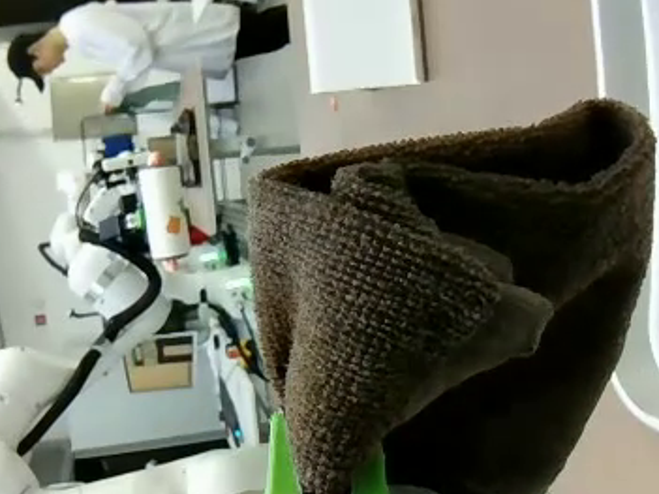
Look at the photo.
depth from camera for the spot at pixel (34, 185)
Answer: Close to 230.1 in.
Estimate how far from the lens the cloth near (449, 329) is.
Answer: The camera is 4.2 in from the cloth near (449, 329).
Need depth of the spot at pixel (479, 29) from the camera.
Answer: 20.6 in, roughly.
what is distance between the cloth near (449, 329) and the spot at pixel (355, 220)
Answer: approx 0.9 in
What's nearer the camera in this picture, the spot at pixel (282, 228) or the spot at pixel (12, 109)?
Answer: The spot at pixel (282, 228) is closest.
how far is it the spot at pixel (282, 228) to the spot at pixel (628, 200)
Answer: ~2.5 in
